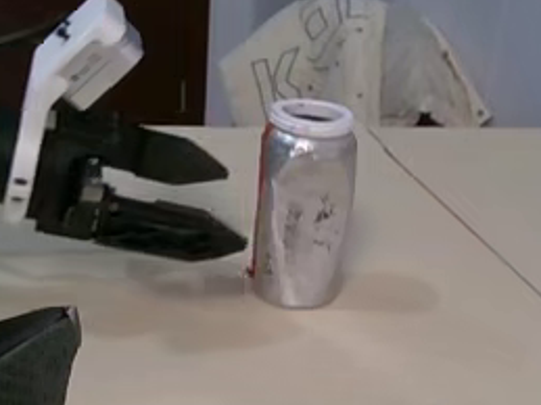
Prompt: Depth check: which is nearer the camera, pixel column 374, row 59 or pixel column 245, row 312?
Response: Going with pixel column 245, row 312.

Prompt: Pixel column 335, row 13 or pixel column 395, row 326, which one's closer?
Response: pixel column 395, row 326

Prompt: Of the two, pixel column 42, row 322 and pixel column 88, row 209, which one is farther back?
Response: Pixel column 88, row 209, I'd say.

